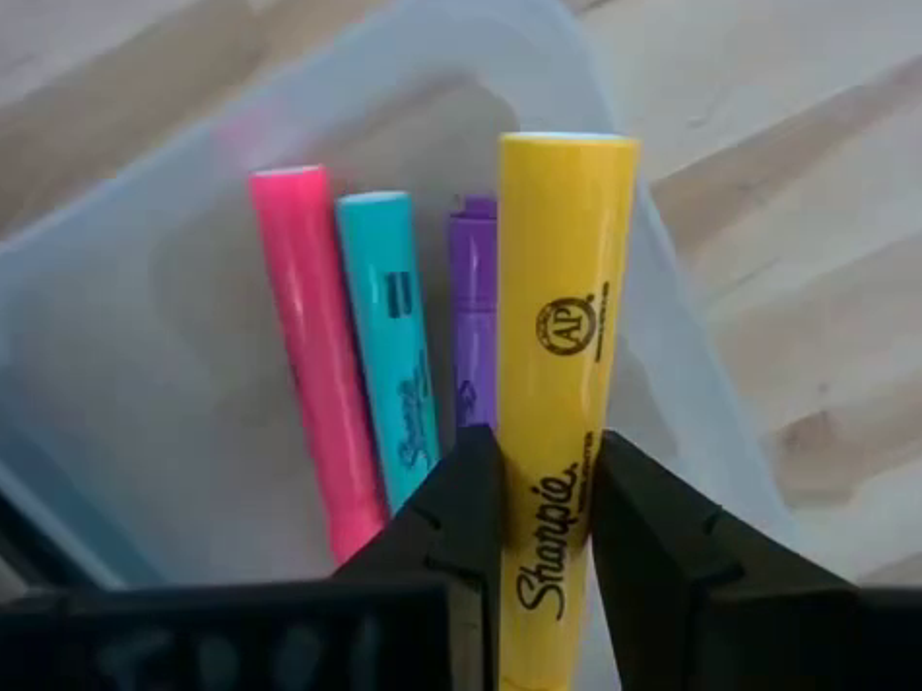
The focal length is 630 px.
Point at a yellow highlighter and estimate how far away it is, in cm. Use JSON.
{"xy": [569, 169], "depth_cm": 7.8}
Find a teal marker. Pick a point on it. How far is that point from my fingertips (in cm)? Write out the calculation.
Where the fingertips would meet: pixel (552, 457), depth ≈ 11.0 cm
Teal marker: pixel (375, 214), depth ≈ 14.5 cm
Ahead = object depth - fingertip depth = 14.5 - 11.0 = 3.5 cm
Right of the fingertips ≈ -3.7 cm
Down from the fingertips ≈ -5.0 cm
Distance = sqrt(ahead^2 + right^2 + down^2) = sqrt(3.5^2 + (-3.7)^2 + (-5.0)^2) = 7.1 cm
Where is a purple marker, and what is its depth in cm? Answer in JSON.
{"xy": [474, 224], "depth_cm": 15.0}
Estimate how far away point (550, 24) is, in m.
0.15
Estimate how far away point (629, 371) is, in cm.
18.9
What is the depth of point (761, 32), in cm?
15.7
